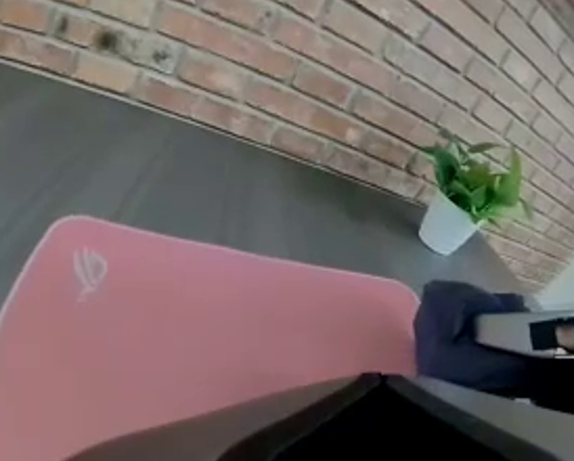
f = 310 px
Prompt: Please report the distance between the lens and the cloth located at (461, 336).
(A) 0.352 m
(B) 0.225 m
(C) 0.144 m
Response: B

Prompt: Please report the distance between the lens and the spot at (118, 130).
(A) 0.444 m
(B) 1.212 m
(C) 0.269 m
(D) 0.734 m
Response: A

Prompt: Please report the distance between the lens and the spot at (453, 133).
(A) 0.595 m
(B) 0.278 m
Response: A

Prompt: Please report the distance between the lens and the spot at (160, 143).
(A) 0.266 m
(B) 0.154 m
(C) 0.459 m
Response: C

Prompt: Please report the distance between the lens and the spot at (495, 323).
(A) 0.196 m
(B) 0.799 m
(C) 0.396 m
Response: A

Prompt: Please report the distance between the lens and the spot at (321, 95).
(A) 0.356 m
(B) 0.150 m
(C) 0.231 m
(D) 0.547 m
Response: D

